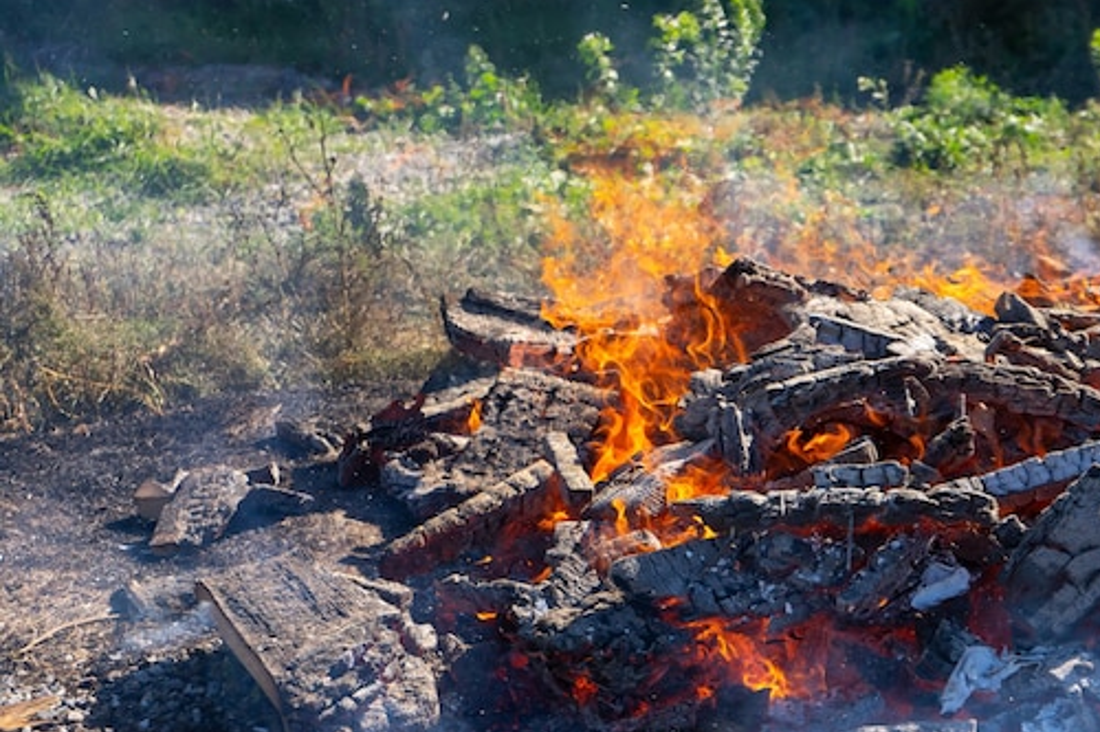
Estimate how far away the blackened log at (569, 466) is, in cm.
613.7
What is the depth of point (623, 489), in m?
5.74
